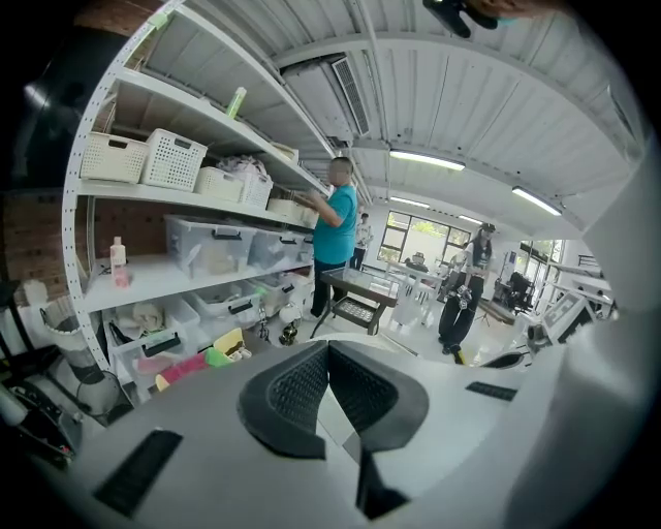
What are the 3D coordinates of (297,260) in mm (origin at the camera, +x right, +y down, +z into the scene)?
(-297, -46, 1535)

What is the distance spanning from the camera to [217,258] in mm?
752

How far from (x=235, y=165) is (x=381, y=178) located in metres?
4.16

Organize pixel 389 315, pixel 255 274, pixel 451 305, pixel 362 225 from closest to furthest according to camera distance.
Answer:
pixel 255 274, pixel 451 305, pixel 389 315, pixel 362 225

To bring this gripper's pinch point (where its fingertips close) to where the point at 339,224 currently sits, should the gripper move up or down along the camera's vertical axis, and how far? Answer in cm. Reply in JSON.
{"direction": "up", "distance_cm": 37.0}

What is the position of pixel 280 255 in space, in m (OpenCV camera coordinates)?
(-0.359, -0.074, 1.153)

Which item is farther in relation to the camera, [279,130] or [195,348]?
[279,130]

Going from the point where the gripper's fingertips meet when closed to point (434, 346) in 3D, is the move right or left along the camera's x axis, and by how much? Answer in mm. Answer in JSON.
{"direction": "right", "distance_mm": 1327}

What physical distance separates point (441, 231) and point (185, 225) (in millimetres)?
5980

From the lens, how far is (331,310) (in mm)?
1365

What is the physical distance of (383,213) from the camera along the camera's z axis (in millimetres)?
5023

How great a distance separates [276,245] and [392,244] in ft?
15.35

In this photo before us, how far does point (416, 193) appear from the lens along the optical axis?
146.88 inches

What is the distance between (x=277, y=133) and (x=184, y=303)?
164.9cm

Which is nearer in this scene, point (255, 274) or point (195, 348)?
point (195, 348)

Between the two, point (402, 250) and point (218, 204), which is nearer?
point (218, 204)

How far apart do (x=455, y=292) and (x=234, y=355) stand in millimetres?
2189

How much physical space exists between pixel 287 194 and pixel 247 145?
1216mm

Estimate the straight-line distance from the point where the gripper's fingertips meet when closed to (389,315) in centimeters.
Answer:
253.8

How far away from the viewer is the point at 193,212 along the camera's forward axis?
3.301 ft

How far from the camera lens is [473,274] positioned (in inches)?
54.30

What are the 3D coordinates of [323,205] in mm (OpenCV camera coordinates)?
(-29, -452, 1118)

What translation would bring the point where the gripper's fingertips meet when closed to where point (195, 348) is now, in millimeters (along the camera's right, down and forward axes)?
(-713, 392, 516)

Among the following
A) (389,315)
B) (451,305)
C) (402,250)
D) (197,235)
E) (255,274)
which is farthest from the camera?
(402,250)

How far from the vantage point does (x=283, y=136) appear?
1288mm

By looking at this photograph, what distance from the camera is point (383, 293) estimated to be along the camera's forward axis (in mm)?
1073

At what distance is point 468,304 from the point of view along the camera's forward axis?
55.98 inches
